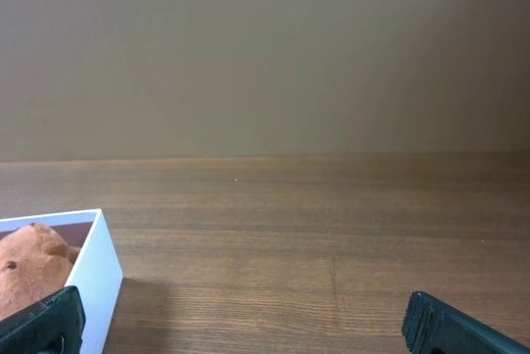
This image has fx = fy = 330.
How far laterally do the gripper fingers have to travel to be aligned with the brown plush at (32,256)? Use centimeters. Left 16.9 cm.
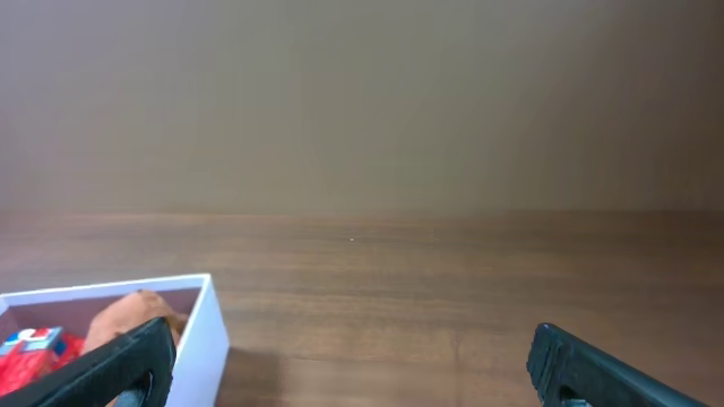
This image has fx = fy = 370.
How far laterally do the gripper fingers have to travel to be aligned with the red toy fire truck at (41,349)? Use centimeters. Left 25.9 cm.
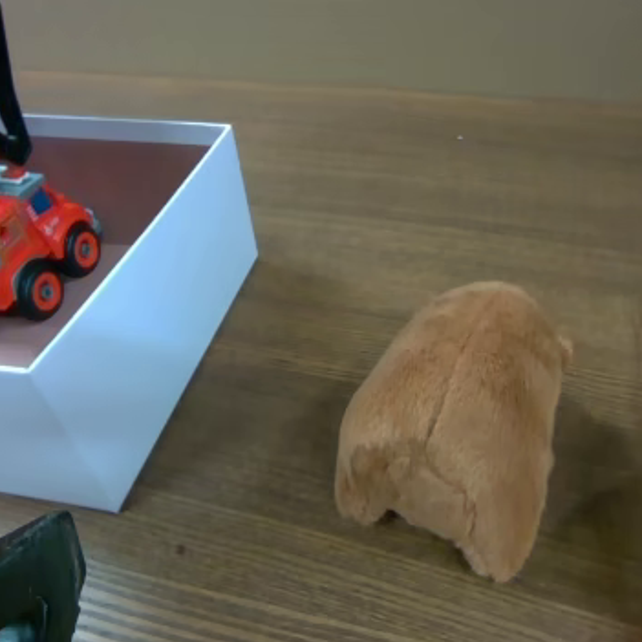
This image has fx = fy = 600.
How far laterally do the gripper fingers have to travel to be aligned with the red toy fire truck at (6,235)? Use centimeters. Left 20.4 cm.
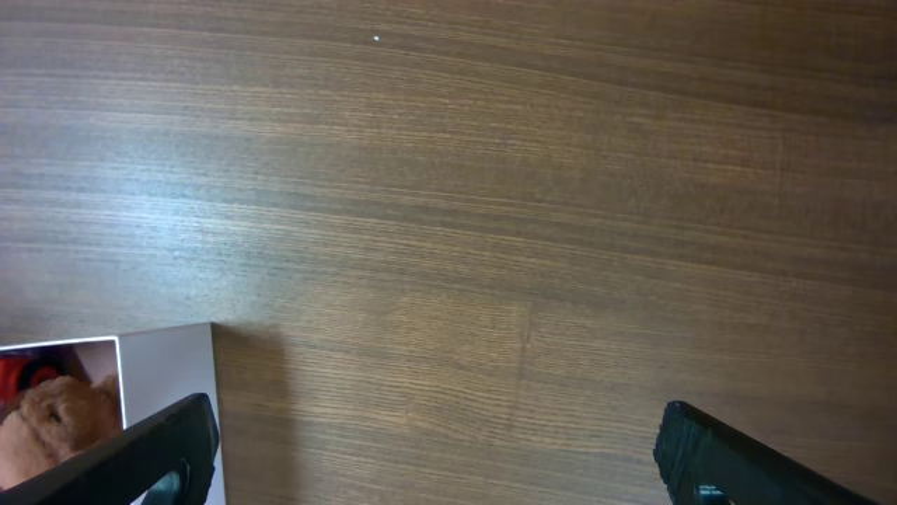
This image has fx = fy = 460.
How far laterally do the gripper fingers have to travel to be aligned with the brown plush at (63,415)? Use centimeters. Left 20.4 cm.
